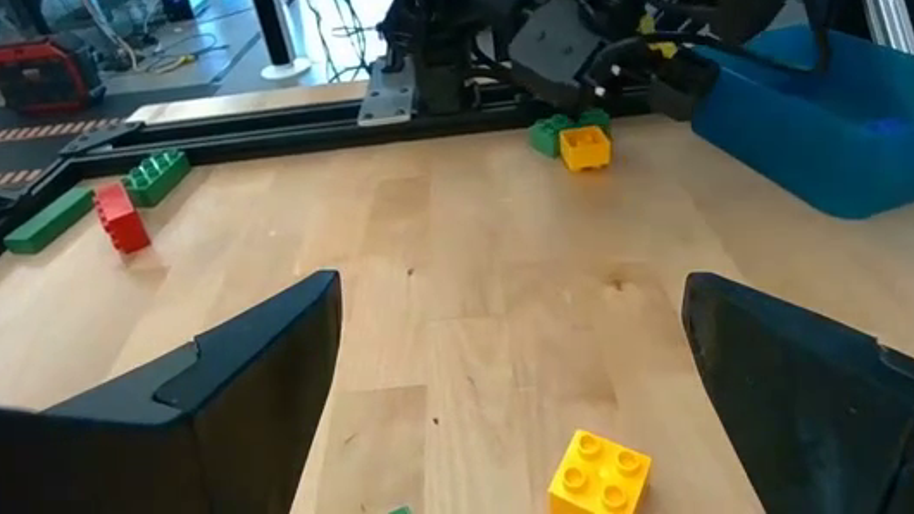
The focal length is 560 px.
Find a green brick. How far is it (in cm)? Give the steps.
Pixel: (30, 238)
Endpoints: (13, 251), (92, 192)
Span in the image = √((92 − 13)² + (251 − 192)²) = 99 px
Real span ≈ 7.6 cm
Depth = focal length × real span ÷ span in the image = 560 × 7.6 ÷ 99 = 43.0 cm
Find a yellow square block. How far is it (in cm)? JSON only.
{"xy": [597, 487], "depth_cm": 21.5}
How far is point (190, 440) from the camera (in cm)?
6.0
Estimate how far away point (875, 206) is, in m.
0.35
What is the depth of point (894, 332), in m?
0.28
